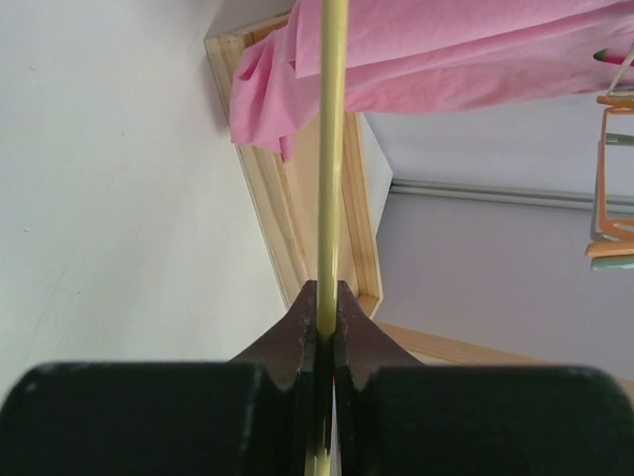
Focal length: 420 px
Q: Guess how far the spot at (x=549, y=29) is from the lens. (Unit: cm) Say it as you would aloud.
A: Twenty-five centimetres.
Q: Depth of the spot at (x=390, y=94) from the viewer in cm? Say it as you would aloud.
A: Fifty-seven centimetres.
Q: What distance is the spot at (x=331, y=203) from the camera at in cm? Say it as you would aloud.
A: Nine centimetres.
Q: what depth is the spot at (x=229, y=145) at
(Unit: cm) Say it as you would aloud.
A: Forty-nine centimetres.
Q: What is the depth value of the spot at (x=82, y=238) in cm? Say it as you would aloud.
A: Thirty-five centimetres.
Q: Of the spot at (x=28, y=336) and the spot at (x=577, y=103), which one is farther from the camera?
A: The spot at (x=577, y=103).
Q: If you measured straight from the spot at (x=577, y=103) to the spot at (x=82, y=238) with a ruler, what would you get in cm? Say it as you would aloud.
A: Sixty-eight centimetres.
